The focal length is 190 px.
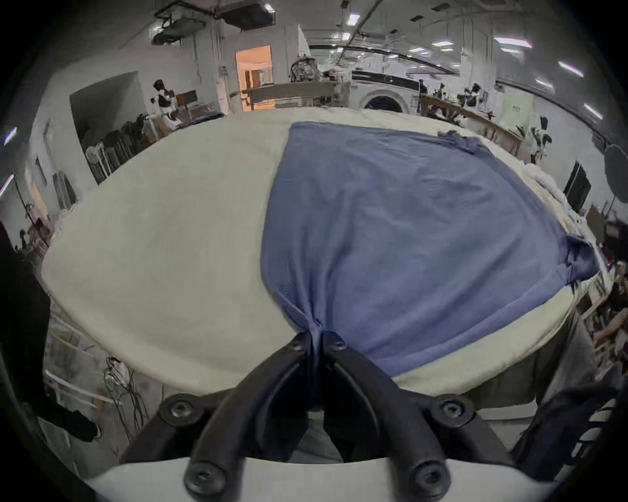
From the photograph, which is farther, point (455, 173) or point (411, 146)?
point (411, 146)

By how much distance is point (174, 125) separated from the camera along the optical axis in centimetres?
223.4

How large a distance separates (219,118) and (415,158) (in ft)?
2.926

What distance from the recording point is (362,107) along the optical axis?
1193 mm

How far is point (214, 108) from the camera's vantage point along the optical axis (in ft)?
12.662

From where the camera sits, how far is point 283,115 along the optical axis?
0.540 metres

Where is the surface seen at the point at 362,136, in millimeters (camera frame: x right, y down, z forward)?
(100, -238, 331)

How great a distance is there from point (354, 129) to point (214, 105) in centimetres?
605.8

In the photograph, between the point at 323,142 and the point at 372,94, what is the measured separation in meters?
1.390

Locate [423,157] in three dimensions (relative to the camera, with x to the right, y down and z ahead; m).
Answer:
(0.213, -0.185, 0.294)

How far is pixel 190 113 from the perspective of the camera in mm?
3323

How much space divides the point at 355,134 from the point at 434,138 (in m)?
0.243

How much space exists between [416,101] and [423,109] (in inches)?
6.26

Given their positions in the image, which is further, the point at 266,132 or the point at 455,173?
the point at 266,132

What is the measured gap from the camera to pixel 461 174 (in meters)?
0.263

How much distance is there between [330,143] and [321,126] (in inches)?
4.35

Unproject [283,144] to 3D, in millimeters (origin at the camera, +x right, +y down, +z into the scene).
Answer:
(-58, -203, 314)

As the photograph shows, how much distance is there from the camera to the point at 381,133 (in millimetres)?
361

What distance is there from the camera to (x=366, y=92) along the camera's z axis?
3.565 ft

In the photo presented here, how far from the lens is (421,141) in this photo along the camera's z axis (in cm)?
35.9
